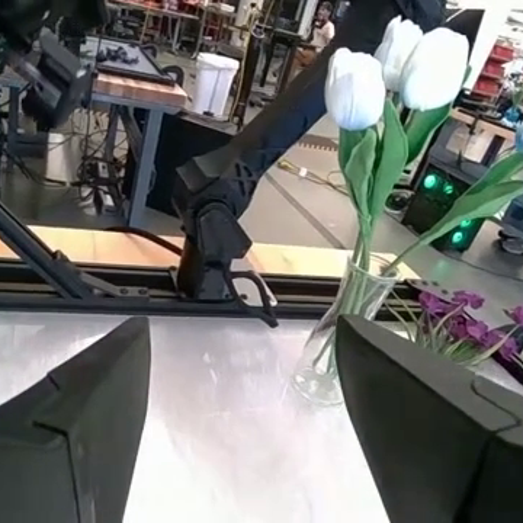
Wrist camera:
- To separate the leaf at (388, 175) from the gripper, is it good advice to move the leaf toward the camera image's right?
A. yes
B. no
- A. yes
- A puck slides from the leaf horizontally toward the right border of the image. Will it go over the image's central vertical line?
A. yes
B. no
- B. no
